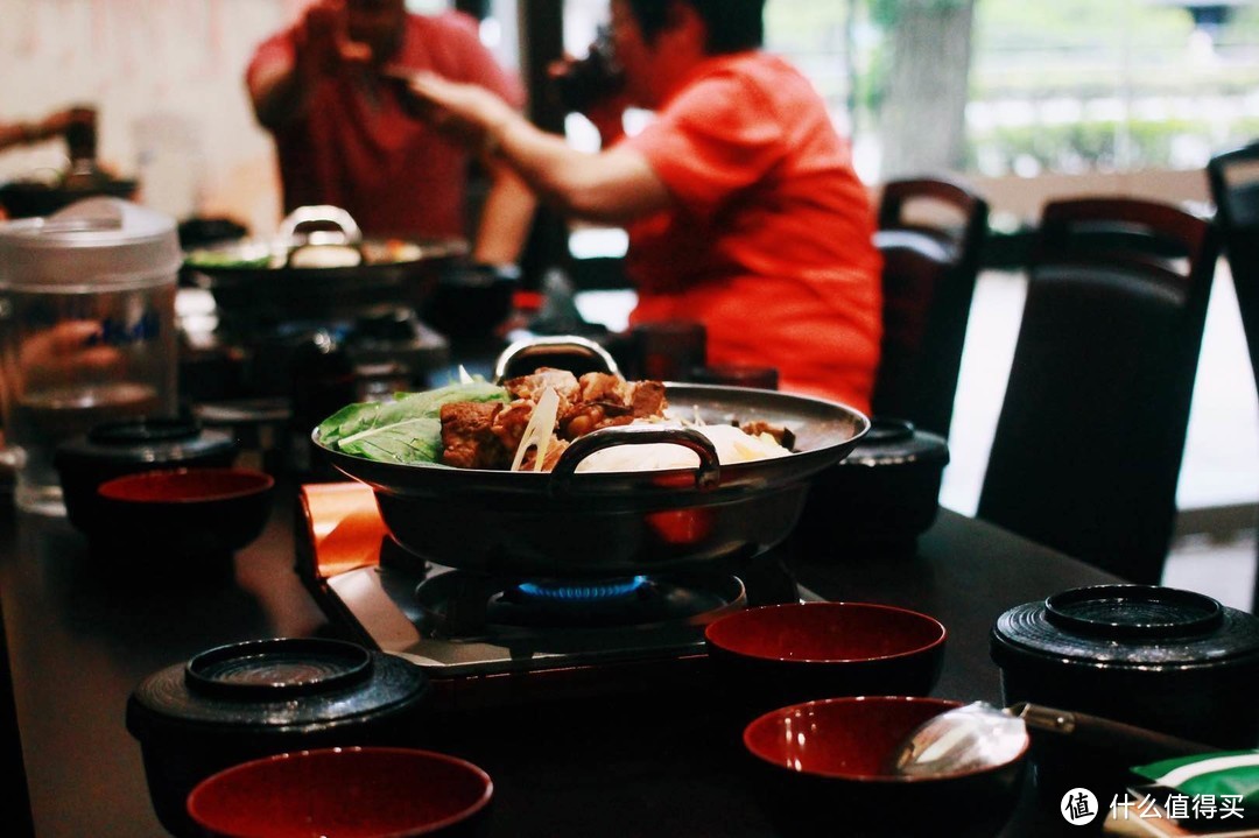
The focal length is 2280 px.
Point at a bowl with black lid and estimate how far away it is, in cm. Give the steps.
Pixel: (267, 709)
Edge pixels: (136, 739), (423, 674)
Apparent span = √((423 - 136)² + (739 - 674)²) = 294 px
Real span ≈ 14.0 cm
Depth = focal length × real span / apparent span = 2280 × 14.0 / 294 = 108.6 cm
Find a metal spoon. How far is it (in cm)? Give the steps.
Pixel: (1010, 739)
Edge pixels: (894, 752), (1216, 748)
Apparent span = √((1216 - 894)² + (752 - 748)²) = 322 px
Real span ≈ 14.6 cm
Depth = focal length × real span / apparent span = 2280 × 14.6 / 322 = 103.4 cm
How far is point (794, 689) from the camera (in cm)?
112.7
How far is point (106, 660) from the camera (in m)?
1.355
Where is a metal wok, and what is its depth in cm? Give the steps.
Pixel: (616, 500)
Edge pixels: (389, 530), (865, 431)
Apparent span = √((865 - 389)² + (530 - 431)²) = 486 px
Real span ≈ 25.8 cm
Depth = focal length × real span / apparent span = 2280 × 25.8 / 486 = 121.0 cm
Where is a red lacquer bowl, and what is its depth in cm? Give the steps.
Pixel: (824, 650)
Edge pixels: (709, 656), (943, 648)
Apparent span = √((943 - 709)² + (656 - 648)²) = 234 px
Real span ≈ 12.0 cm
Depth = focal length × real span / apparent span = 2280 × 12.0 / 234 = 116.9 cm
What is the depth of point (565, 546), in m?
1.207
